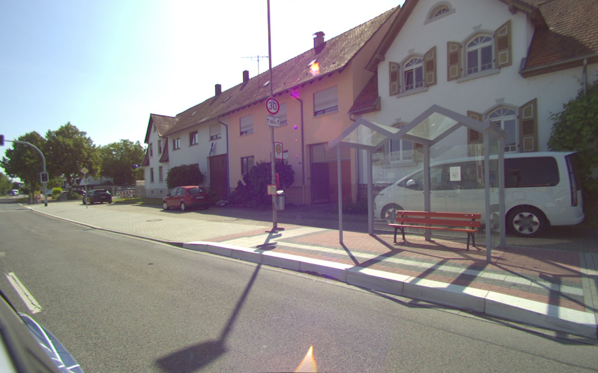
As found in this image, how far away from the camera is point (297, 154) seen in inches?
716

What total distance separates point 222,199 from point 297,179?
7.63 metres

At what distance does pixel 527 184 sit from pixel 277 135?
561 inches

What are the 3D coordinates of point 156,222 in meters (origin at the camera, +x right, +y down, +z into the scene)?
(-6.26, 1.65, 14.13)

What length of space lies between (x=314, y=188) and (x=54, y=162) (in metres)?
49.7

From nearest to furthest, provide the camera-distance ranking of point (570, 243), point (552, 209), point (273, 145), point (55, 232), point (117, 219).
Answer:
point (570, 243) < point (552, 209) < point (55, 232) < point (117, 219) < point (273, 145)

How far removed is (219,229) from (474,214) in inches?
308

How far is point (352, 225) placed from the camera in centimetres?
1036

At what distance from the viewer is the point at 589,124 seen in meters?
8.15

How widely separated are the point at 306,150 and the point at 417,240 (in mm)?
11021

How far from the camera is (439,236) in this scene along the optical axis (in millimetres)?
7792

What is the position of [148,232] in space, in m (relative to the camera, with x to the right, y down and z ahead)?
(-5.11, 1.62, 10.89)

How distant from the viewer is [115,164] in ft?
246

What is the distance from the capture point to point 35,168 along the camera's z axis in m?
47.9

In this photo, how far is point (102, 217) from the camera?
18.1m

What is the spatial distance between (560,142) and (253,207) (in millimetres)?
13634

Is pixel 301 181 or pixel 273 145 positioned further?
pixel 273 145

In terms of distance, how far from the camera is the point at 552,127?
31.2 feet

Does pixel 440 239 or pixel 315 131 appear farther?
pixel 315 131

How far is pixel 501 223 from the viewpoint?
7.72m

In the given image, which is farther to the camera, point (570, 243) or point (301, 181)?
point (301, 181)

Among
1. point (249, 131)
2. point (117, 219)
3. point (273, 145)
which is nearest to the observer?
point (117, 219)

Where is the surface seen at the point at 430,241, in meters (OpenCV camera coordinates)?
(3.17, 1.27, 7.26)
